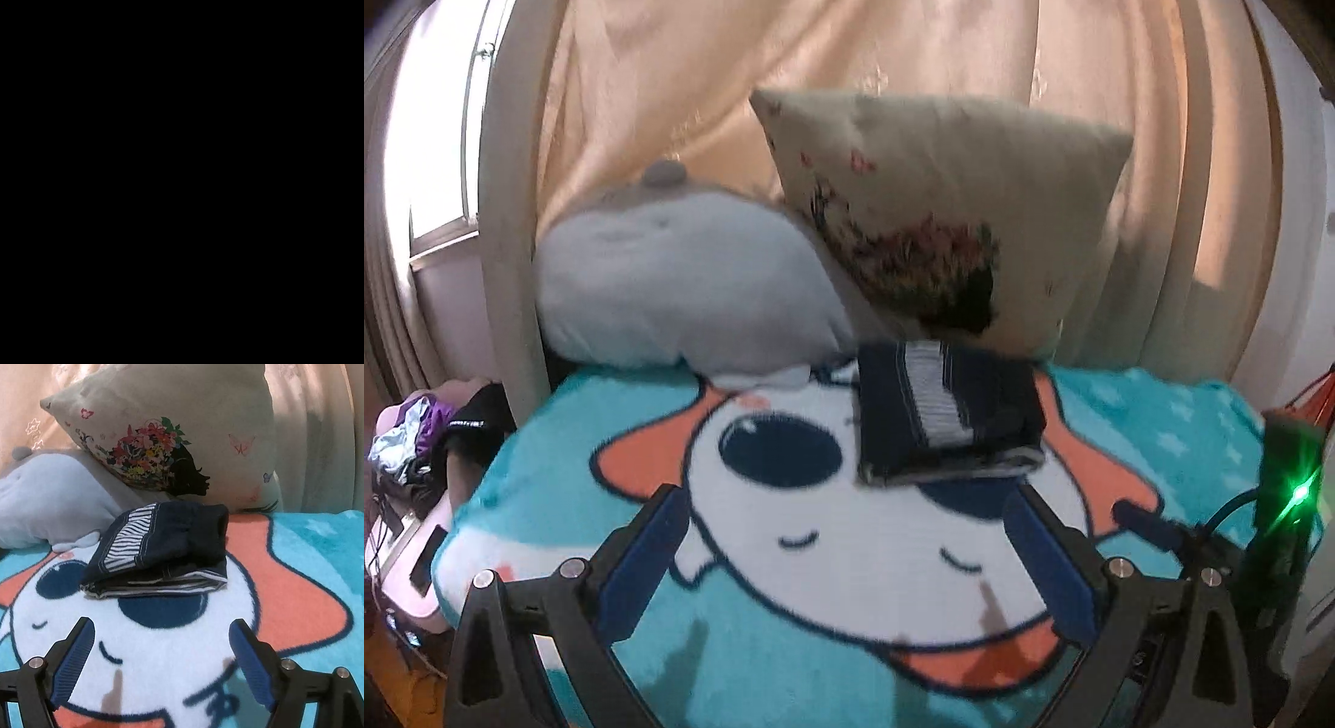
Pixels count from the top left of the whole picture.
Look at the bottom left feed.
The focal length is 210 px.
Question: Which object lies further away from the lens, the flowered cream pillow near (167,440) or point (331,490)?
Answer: The more distant is point (331,490).

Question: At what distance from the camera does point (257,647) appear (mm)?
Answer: Roughly 85 millimetres from the viewpoint.

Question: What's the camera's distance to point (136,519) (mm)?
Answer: 272 millimetres from the camera.

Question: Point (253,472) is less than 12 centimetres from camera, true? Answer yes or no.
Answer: no

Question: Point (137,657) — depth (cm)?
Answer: Looks like 15.7 centimetres.

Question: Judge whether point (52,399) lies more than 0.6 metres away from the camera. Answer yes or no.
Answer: no

